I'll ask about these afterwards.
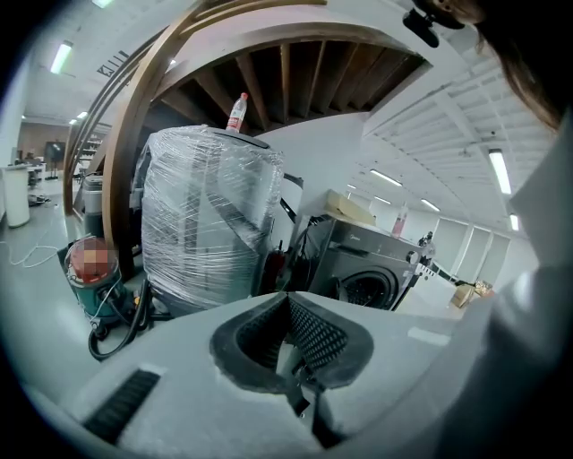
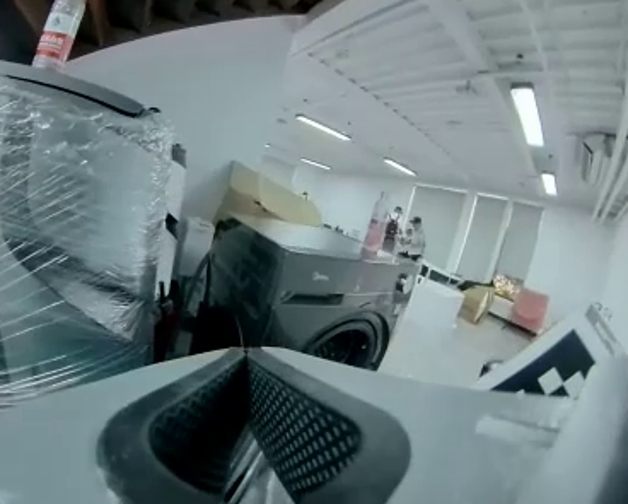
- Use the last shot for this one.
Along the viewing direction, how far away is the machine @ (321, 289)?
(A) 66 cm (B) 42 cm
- (A)
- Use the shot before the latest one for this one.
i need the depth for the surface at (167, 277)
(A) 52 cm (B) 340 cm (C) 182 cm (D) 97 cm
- (A)
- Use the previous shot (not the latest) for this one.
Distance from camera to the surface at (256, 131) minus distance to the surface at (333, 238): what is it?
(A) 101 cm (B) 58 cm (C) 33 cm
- (A)
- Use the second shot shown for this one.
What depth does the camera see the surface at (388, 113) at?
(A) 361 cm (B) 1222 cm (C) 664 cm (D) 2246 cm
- (A)
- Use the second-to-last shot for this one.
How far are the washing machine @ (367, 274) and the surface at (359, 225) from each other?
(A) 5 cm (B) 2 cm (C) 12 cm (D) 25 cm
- (D)
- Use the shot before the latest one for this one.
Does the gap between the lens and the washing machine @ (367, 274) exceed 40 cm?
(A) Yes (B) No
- (A)
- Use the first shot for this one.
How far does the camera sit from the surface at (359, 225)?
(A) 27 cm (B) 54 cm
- (B)
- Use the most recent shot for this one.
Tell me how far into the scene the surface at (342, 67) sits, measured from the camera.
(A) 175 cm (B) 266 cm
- (B)
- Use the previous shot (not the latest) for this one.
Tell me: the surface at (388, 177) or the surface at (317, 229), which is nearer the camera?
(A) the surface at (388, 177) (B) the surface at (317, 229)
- (B)
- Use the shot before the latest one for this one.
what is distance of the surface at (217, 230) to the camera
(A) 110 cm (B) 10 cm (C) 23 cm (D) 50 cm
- (D)
